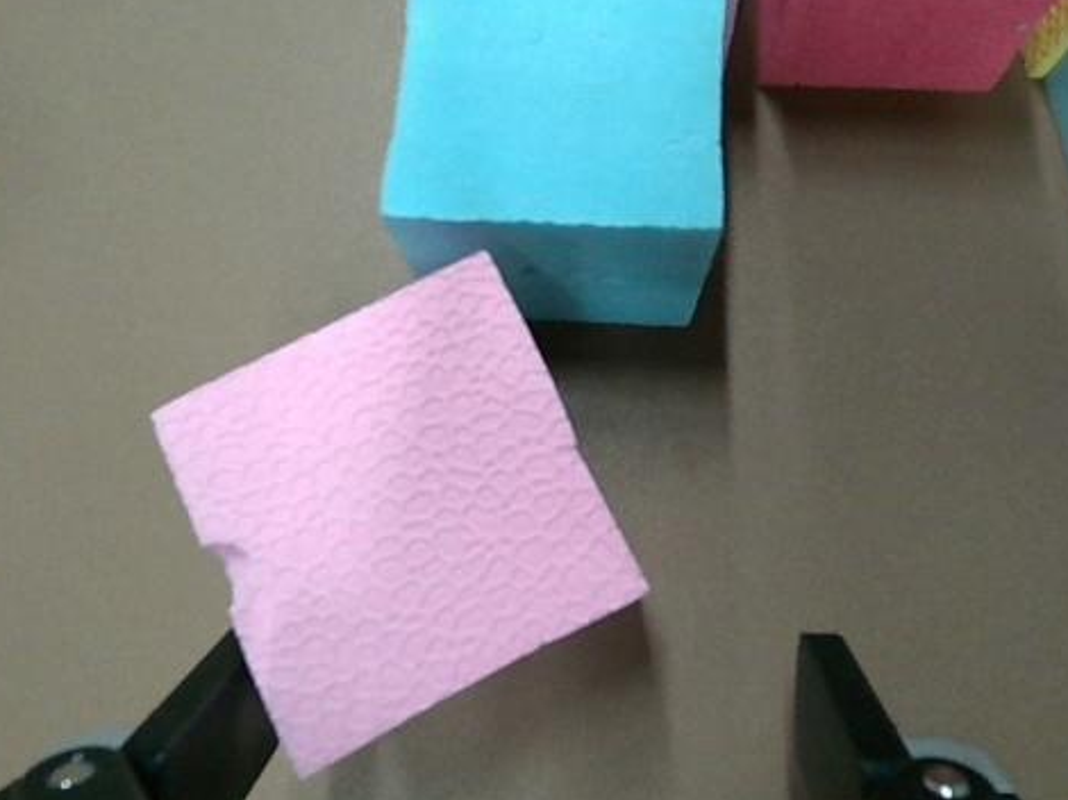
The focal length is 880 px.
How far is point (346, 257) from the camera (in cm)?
20.6
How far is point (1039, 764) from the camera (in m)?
0.177
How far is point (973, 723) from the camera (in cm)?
17.9
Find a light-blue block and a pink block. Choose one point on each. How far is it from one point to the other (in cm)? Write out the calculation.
Light-blue block: pixel (555, 142), depth ≈ 14.9 cm
Pink block: pixel (385, 478), depth ≈ 13.1 cm
Offset across the image ≈ 5.9 cm
Depth offset = 14.9 − 13.1 = 1.8 cm
Distance = √(offset across the image² + depth offset²) = √(5.9² + 1.8²) = 6.2 cm
